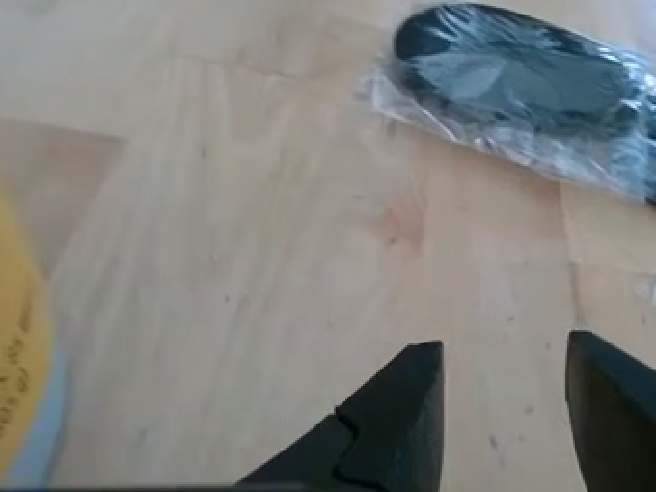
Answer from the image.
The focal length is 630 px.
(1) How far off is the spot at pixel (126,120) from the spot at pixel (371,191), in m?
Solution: 0.079 m
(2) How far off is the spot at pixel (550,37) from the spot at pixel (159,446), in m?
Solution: 0.214 m
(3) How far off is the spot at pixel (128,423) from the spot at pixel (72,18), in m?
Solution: 0.158 m
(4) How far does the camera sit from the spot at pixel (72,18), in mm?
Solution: 239 mm
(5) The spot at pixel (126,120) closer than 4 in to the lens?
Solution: no
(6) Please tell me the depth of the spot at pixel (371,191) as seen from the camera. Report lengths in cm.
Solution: 19.7 cm
